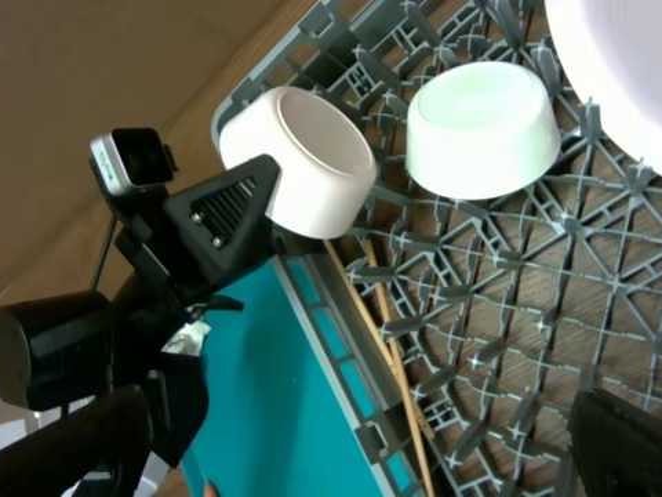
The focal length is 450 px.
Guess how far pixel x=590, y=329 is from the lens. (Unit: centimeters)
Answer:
About 33.7 centimeters
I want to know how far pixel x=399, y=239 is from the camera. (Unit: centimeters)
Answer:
About 41.9 centimeters
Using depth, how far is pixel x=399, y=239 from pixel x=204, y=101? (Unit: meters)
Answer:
About 0.356 meters
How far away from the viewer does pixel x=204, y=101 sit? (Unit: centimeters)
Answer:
About 61.1 centimeters
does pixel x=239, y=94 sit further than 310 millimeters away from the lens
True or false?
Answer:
True
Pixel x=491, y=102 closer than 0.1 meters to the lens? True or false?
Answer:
False
